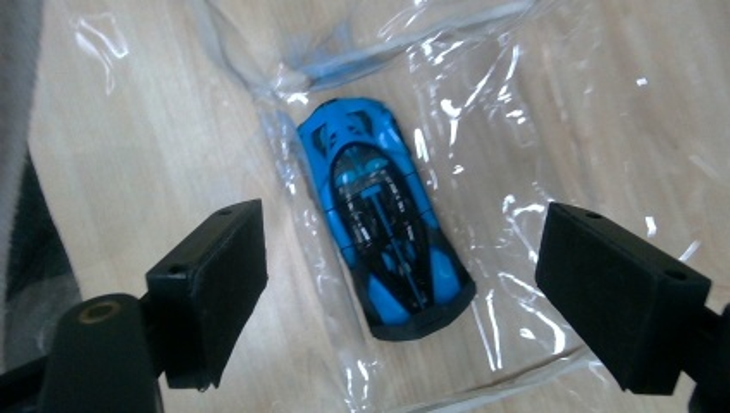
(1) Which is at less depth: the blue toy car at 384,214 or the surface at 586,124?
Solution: blue toy car at 384,214
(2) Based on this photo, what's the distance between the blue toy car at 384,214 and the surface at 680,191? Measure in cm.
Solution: 21.6
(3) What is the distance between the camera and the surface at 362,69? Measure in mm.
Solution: 250
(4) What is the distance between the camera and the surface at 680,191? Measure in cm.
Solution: 26.3
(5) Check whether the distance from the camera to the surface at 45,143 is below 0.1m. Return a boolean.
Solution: False
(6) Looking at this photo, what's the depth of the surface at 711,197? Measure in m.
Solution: 0.264
